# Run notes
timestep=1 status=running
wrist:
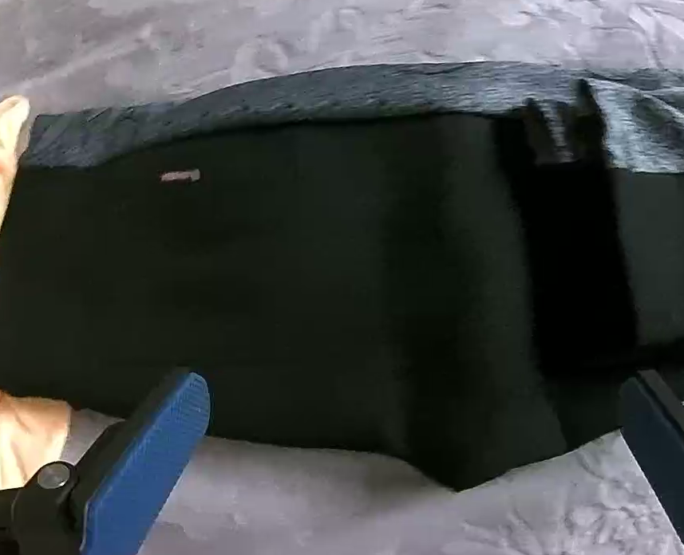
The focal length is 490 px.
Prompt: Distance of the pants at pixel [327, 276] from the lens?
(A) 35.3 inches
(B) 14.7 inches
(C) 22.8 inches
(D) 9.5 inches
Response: D

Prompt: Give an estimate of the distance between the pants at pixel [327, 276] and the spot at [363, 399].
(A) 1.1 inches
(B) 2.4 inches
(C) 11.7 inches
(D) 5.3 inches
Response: B

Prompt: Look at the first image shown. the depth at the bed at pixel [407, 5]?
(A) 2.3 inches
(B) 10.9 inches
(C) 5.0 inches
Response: B

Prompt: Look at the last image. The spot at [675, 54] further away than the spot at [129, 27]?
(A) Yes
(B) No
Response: B

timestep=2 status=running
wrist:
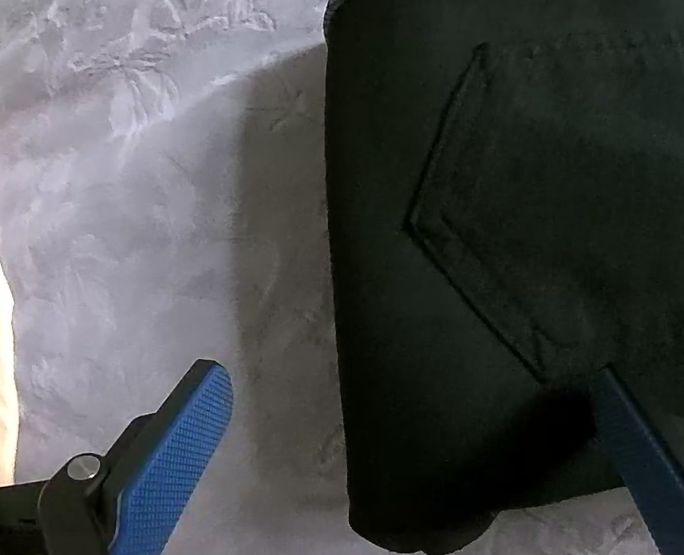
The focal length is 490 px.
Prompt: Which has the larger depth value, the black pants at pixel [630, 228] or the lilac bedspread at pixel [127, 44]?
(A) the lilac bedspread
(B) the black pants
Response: A

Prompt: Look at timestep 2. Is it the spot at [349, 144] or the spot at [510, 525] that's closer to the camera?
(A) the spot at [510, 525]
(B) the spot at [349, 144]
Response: B

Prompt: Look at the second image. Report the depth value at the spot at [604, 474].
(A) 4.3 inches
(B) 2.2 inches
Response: A

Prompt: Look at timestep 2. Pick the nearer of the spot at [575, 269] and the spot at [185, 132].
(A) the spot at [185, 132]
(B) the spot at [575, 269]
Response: B

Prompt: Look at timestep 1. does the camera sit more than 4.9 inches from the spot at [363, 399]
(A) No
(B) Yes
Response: B

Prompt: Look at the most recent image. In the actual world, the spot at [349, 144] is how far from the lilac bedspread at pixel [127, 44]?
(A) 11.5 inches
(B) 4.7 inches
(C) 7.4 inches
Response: C

